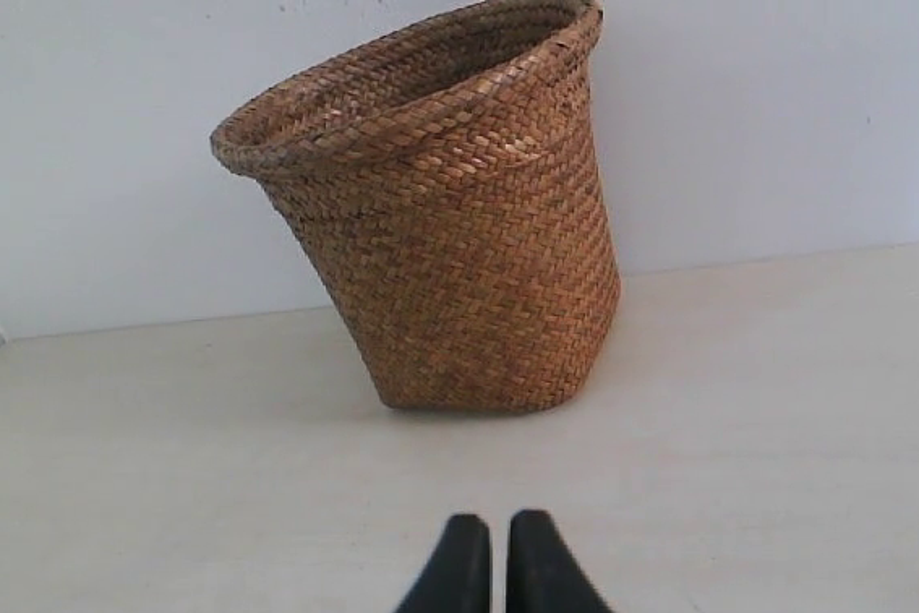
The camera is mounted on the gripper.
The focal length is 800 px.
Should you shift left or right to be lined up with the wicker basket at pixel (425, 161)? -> left
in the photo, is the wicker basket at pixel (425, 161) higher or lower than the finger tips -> higher
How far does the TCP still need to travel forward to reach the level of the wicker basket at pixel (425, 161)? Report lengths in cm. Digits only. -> 34.6
